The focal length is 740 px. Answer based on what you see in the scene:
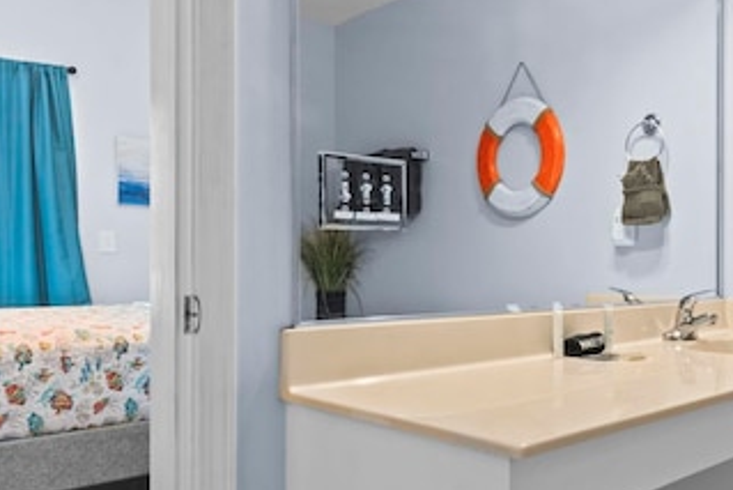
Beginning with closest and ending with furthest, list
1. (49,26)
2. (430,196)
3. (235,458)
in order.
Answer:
(235,458) < (430,196) < (49,26)

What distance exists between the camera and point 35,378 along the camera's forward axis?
258cm

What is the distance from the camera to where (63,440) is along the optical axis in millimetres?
2567

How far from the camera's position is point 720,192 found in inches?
89.0

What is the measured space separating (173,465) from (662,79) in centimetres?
170

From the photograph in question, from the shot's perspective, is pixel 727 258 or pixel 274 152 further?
pixel 727 258

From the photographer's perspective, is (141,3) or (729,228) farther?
(141,3)

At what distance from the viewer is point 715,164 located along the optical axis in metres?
2.25

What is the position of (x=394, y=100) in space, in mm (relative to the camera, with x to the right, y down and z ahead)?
(65, -303, 1590)

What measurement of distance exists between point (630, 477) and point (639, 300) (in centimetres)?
105

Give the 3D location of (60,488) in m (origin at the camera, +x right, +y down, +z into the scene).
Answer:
(-0.92, 0.76, 2.54)

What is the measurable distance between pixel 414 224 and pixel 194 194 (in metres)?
0.52

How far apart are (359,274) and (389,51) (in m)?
0.47

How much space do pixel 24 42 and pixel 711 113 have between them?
3.41 m

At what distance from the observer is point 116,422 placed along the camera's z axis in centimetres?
270

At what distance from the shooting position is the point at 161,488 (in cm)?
130

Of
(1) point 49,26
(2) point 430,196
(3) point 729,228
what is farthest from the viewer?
(1) point 49,26

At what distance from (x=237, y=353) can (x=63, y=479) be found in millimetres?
1560

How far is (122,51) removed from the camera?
436 cm

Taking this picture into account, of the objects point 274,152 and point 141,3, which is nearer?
point 274,152

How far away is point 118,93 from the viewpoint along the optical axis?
4348mm

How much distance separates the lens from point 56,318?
3165mm

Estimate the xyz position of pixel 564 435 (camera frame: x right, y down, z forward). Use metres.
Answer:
(0.26, 0.25, 0.94)
